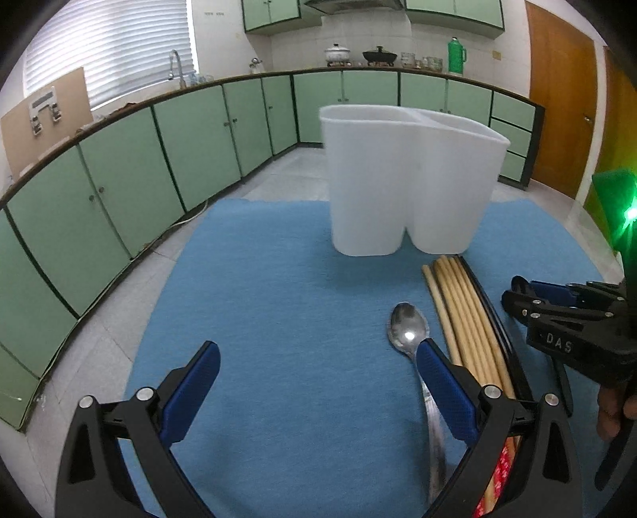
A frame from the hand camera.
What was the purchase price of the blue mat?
The photo does not show what the blue mat cost, so this cannot be determined.
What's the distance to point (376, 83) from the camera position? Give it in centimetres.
I'd say 143.8 centimetres.
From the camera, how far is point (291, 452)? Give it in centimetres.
Looks like 11.0 centimetres.
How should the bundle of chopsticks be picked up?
The chopsticks should be gripped gently around the middle and kept together so that they do not scatter.
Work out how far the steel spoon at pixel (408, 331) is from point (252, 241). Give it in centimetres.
~17.6 centimetres
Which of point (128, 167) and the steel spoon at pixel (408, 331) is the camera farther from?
Point (128, 167), it's more distant.
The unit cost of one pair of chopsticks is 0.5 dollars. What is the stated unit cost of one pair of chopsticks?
0.5 dollars.
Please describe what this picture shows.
A robotic gripper is positioned over a blue surface holding a metal spoon, a bundle of chopsticks and a white two-part container, in a kitchen with green cabinets.
